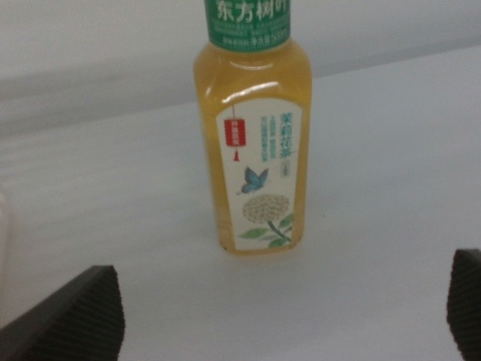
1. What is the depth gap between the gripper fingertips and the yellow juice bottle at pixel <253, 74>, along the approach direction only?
11.9 cm
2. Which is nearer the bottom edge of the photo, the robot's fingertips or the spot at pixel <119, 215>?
the robot's fingertips
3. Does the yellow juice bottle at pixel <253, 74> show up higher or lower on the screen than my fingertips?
higher
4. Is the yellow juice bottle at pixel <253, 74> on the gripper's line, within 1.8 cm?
no
